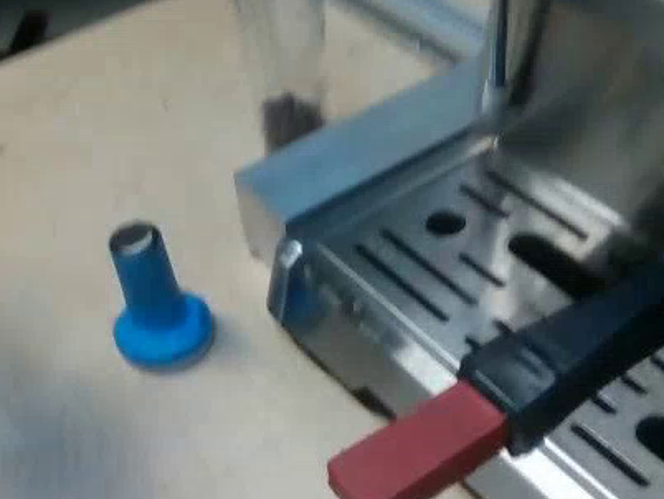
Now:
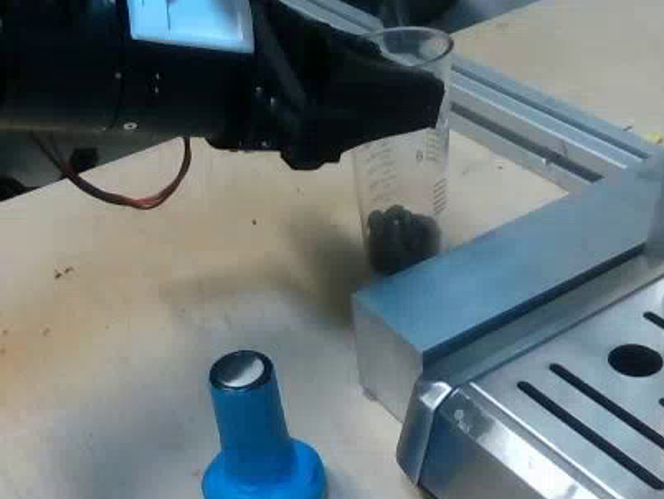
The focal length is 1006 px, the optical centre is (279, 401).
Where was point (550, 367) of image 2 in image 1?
[381, 230]
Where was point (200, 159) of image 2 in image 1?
[120, 43]
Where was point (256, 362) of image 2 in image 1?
[149, 232]
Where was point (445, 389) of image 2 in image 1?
[297, 251]
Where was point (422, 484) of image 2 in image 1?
[285, 326]
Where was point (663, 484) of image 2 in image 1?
[449, 318]
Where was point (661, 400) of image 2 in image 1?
[459, 254]
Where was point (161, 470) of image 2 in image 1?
[81, 320]
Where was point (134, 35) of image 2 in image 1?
out of view
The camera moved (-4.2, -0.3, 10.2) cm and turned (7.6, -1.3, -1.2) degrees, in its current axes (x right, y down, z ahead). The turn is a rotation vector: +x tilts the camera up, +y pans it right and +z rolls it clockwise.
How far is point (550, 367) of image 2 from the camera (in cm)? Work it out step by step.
Same point in image 1: (381, 230)
Lens distortion: small
Corrected for the turn = (381, 230) rotated by (-7.6, 1.3, 1.2) degrees = (405, 367)
Shift in x = 405 − 550 = -145 px
Pixels from centre = 405 − 279 = 126 px
Depth = (focal length × move right − pixels from centre × move ahead) / shift = (1006 × (-4.2) − 126 × 10.2) / (-145) = (-4225.2 − 1285.2) / (-145) = -5510.4 / (-145) = 38.0 cm
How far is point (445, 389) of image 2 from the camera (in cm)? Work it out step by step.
Same point in image 1: (297, 251)
Lens distortion: small
Corrected for the turn = (297, 251) rotated by (-7.6, 1.3, 1.2) degrees = (321, 386)
Shift in x = 321 − 445 = -124 px
Pixels from centre = 321 − 279 = 42 px
Depth = (focal length × move right − pixels from centre × move ahead) / shift = (1006 × (-4.2) − 42 × 10.2) / (-124) = (-4225.2 − 428.4) / (-124) = -4653.6 / (-124) = 37.5 cm
